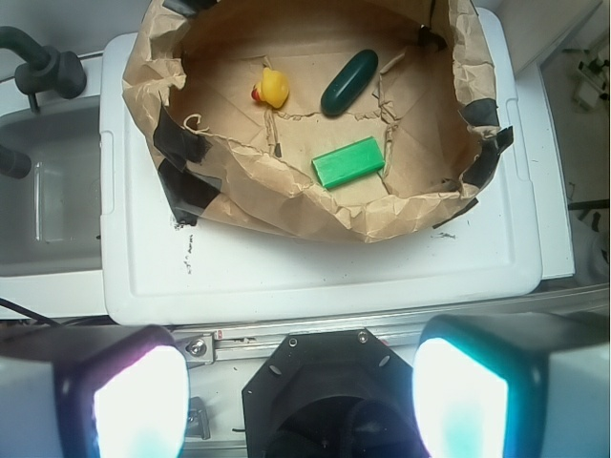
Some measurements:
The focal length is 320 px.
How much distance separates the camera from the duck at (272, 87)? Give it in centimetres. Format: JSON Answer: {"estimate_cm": 27.1}
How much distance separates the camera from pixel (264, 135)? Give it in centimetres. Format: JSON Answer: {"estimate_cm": 28.3}
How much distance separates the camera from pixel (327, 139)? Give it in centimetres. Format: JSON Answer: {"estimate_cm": 28.2}
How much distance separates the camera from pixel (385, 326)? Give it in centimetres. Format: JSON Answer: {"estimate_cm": 26.8}
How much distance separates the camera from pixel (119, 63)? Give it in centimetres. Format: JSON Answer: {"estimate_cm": 28.7}
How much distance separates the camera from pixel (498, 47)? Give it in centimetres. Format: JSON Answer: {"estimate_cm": 28.1}
